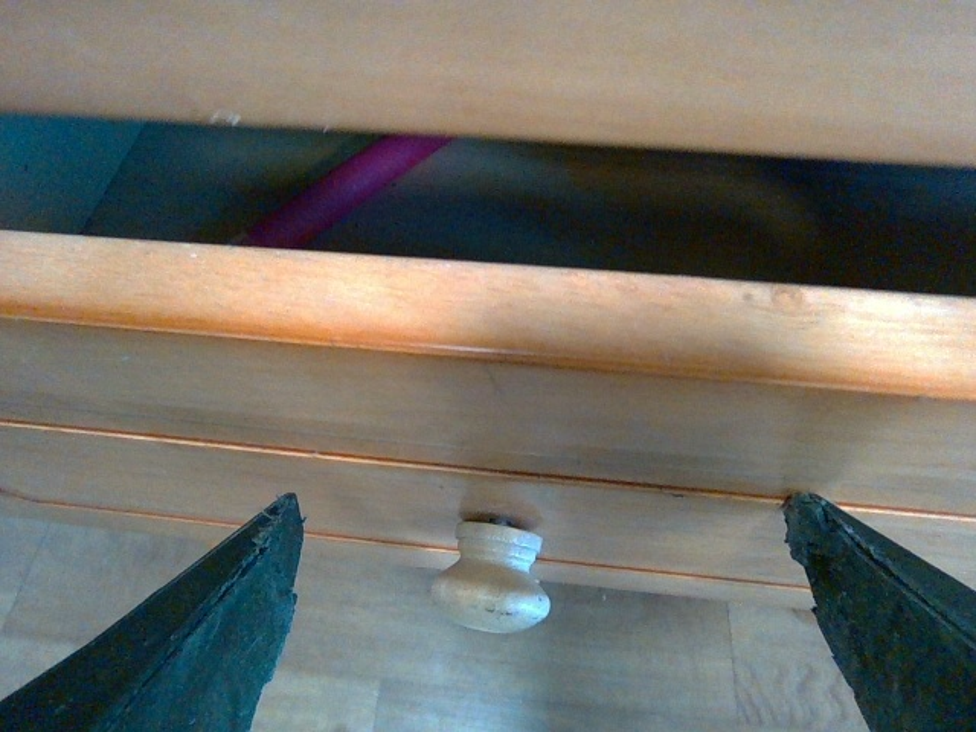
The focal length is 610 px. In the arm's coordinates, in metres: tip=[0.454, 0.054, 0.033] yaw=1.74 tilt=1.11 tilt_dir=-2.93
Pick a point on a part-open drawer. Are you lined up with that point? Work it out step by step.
Part-open drawer: at (488, 321)
Going straight down, the gripper lands at: (536, 509)
Gap right in the image ≈ -0.005 m
Gap up in the image ≈ 0.006 m
Image right, in the arm's axes = (cos(yaw), sin(yaw)) = (cos(1.74), sin(1.74)) = (-0.168, 0.986)
Image up, in the arm's axes = (-sin(yaw), cos(yaw)) = (-0.986, -0.168)
Move = gap right × image right + gap up × image up = -0.005 × (-0.168, 0.986) + 0.006 × (-0.986, -0.168) = (-0.005, -0.006) m
Goal = tip + move = (0.454, 0.054) + (-0.005, -0.006) = (0.449, 0.048) m
Length of the move = √((-0.005)² + (-0.006)²) = 0.008 m
Lined up (within 0.02 m)? 0.008 < 0.02, so yes
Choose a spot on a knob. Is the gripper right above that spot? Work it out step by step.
Knob: at (490, 577)
Going straight down, the gripper lands at: (536, 509)
Gap right in the image ≈ -0.008 m
Gap up in the image ≈ -0.006 m
Image right, in the arm's axes = (cos(yaw), sin(yaw)) = (cos(1.74), sin(1.74)) = (-0.168, 0.986)
Image up, in the arm's axes = (-sin(yaw), cos(yaw)) = (-0.986, -0.168)
Move = gap right × image right + gap up × image up = -0.008 × (-0.168, 0.986) + (-0.006) × (-0.986, -0.168) = (0.007, -0.007) m
Goal = tip + move = (0.454, 0.054) + (0.007, -0.007) = (0.461, 0.047) m
Length of the move = √(0.007² + (-0.007)²) = 0.010 m
Lined up (within 0.02 m)? 0.010 < 0.02, so yes
